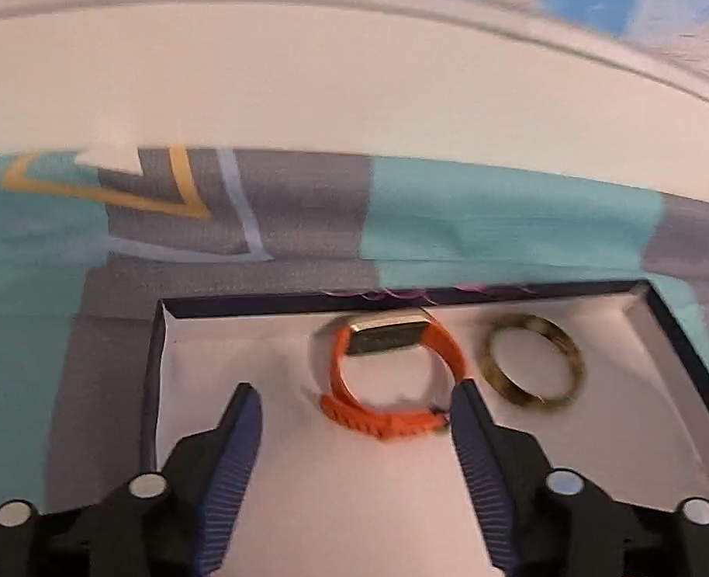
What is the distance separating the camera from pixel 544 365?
25.0 cm

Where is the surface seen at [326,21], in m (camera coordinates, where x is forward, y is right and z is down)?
(0.231, -0.015, -0.145)

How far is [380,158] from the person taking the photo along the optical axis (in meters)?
0.29

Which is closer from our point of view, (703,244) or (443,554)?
(443,554)

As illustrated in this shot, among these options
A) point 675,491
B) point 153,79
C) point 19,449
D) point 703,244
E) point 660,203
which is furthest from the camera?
point 703,244

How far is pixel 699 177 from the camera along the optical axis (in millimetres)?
340

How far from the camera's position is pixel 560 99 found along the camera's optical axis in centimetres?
28.0

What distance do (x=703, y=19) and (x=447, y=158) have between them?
0.755ft

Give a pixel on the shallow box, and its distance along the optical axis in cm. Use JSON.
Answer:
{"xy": [687, 354], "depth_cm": 24.0}

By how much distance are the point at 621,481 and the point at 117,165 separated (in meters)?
0.33

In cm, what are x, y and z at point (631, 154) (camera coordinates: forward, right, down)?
(31.7, 21.7, -10.3)

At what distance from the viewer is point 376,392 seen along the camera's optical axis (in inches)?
8.78

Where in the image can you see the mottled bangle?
(536, 369)

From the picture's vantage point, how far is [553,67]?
10.33 inches

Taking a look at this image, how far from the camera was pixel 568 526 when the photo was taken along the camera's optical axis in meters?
0.07

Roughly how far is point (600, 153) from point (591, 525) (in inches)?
12.57

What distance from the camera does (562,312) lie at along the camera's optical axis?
0.887 ft

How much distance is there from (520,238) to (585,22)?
159 millimetres

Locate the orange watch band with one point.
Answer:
[389,384]

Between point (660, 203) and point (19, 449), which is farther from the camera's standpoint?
point (660, 203)
